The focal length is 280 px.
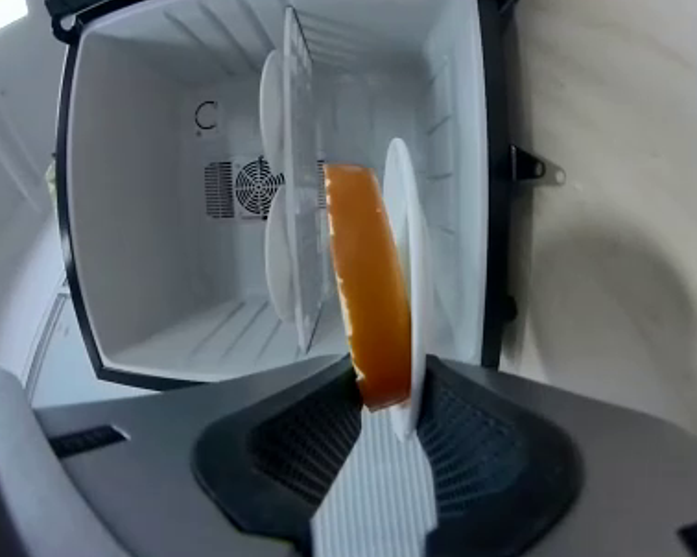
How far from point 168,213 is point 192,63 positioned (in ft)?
0.71

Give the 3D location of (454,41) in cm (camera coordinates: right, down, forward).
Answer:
(9.8, -23.1, 19.9)

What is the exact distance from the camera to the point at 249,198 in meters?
0.42

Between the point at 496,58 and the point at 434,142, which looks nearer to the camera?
the point at 496,58

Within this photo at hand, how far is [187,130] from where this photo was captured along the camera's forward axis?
394mm

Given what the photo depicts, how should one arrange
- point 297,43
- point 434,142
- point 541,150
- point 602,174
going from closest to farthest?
point 602,174, point 541,150, point 297,43, point 434,142

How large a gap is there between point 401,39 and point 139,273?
0.44m

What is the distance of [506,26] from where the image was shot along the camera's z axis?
0.603ft

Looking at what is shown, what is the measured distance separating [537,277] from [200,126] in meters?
0.52

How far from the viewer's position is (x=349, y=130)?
0.39m

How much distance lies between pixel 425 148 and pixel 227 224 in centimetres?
33.2

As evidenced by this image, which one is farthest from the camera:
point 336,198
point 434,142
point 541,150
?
point 434,142

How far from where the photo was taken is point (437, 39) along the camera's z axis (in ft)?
0.76

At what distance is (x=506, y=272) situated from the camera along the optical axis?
0.23 metres

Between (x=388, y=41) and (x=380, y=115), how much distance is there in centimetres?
12.1

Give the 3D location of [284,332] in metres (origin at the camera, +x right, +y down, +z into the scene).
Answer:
(-0.079, 0.068, 0.353)

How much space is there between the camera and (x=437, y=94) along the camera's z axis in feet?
0.89

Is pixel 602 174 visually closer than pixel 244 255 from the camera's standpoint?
Yes

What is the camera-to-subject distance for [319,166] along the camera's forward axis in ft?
1.34

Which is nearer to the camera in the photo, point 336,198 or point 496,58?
point 336,198

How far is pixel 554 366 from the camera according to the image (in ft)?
0.68

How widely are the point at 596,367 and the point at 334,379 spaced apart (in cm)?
19.1

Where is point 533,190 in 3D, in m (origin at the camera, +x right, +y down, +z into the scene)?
(0.166, -0.075, 0.207)
